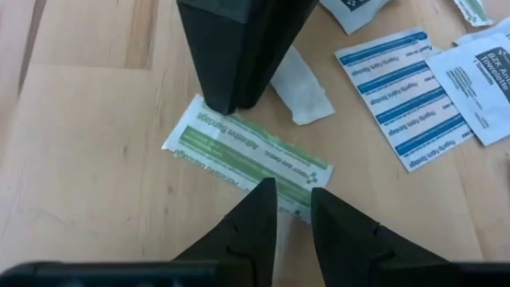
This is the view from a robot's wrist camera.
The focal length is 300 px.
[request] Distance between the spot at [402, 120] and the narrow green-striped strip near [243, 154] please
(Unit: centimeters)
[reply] 7
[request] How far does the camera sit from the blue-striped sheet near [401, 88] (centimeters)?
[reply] 14
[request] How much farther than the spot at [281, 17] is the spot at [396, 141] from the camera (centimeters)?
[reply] 3
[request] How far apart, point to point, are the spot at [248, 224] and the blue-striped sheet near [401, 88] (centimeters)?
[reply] 10
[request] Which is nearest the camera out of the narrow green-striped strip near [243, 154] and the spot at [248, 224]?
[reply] spot at [248, 224]
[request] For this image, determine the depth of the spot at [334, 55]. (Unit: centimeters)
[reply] 14
